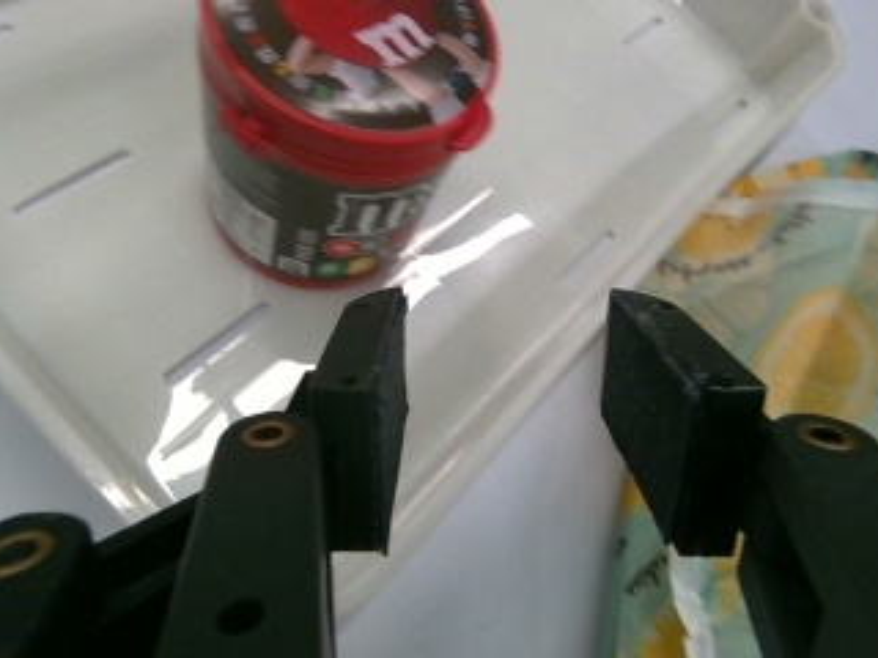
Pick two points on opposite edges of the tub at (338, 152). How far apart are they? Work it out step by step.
Physical size ≈ 6.2 cm
Opposite edges: (207, 142), (476, 142)
Apparent size = 476 - 207 = 269 px
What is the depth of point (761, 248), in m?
0.164
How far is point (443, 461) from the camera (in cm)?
17.8
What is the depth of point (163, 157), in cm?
18.3
